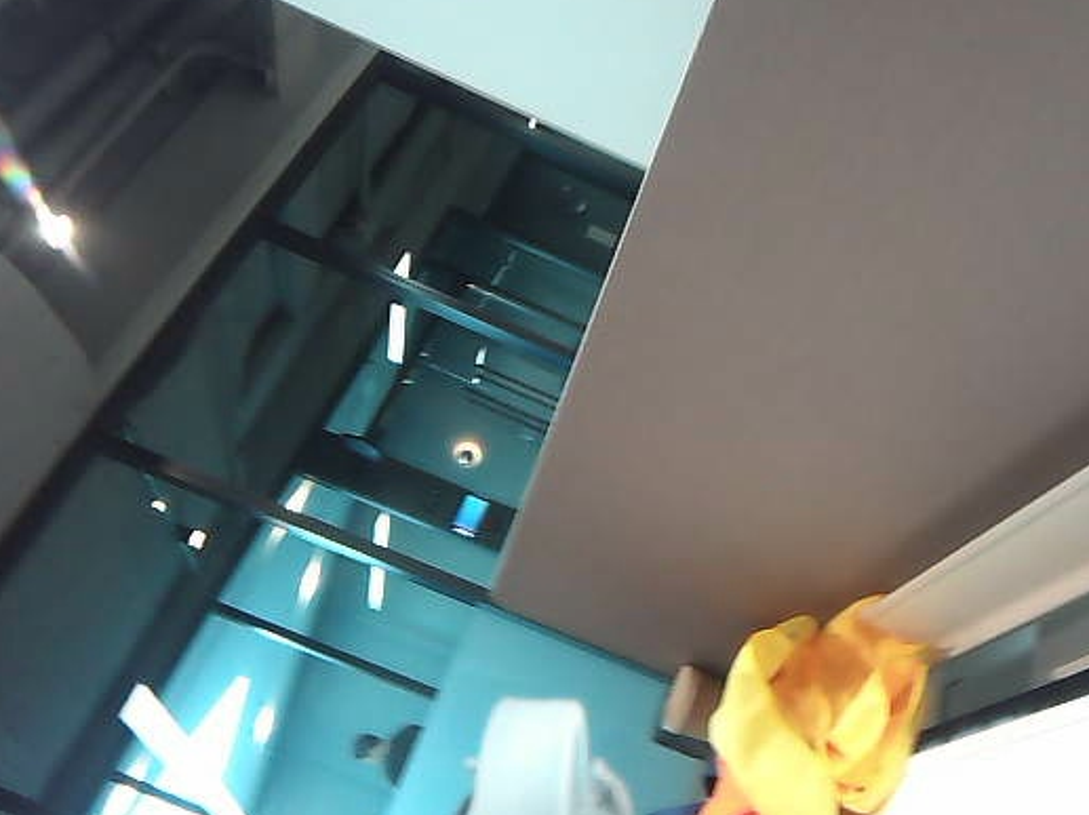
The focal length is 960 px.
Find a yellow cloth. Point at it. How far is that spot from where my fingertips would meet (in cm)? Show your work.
Where the fingertips would meet: pixel (548, 793), depth ≈ 9.6 cm
Yellow cloth: pixel (816, 719), depth ≈ 77.4 cm
Forward = object depth - fingertip depth = 77.4 - 9.6 = 67.8 cm
Right of the fingertips ≈ 15.3 cm
Down from the fingertips ≈ 20.4 cm
Total distance = √(forward² + right² + down²) = √(67.8² + 15.3² + 20.4²) = 72.4 cm
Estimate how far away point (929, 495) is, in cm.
65.7
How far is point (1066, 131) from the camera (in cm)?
40.2
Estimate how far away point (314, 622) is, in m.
4.461
